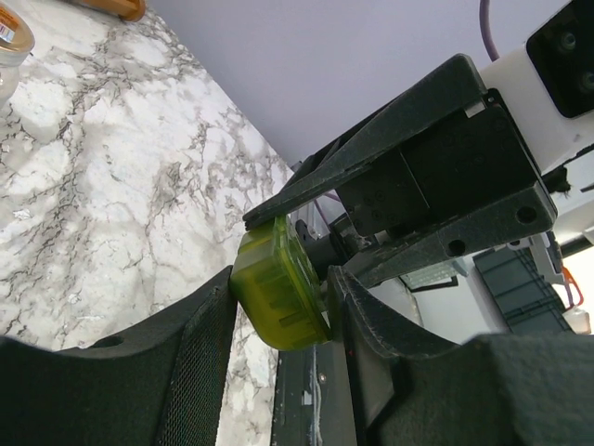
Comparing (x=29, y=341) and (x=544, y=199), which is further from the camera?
(x=29, y=341)

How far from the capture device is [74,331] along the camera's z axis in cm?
23.9

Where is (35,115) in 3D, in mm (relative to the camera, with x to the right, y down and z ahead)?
(-221, -93, 300)

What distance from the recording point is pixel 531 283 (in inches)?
96.55

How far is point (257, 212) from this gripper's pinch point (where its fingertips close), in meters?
0.031

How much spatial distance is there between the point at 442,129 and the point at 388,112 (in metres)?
0.032

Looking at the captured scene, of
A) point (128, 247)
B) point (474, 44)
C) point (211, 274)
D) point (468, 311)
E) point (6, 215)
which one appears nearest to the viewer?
point (6, 215)

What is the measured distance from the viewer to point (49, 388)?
1.60 inches

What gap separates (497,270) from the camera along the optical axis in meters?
2.564

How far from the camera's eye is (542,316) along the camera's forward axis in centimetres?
239.7

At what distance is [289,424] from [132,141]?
0.336 meters

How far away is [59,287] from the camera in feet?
0.805

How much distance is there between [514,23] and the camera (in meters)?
0.632

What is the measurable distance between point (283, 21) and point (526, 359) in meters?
0.717

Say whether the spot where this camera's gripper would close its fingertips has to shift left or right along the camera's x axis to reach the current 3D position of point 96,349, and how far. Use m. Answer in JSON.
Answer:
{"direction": "left", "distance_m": 0.030}

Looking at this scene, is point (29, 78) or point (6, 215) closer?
point (6, 215)

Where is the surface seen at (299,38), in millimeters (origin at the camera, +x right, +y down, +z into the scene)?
(-2, -343, 656)

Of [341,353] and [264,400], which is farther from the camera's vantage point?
[264,400]

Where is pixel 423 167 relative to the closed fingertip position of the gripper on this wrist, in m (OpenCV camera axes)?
(0.072, -0.050, 0.041)

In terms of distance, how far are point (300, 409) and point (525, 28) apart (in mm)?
722

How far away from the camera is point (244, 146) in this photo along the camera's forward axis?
2.061 ft

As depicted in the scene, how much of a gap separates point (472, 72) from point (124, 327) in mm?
275

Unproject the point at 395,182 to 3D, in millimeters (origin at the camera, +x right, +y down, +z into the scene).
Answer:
(53, -25, 201)

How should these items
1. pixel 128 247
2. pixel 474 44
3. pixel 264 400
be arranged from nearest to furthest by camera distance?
pixel 128 247, pixel 264 400, pixel 474 44

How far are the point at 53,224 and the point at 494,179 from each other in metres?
0.290

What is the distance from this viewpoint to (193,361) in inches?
3.29

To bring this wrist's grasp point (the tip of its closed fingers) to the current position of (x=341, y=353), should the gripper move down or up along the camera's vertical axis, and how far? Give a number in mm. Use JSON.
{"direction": "down", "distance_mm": 19}
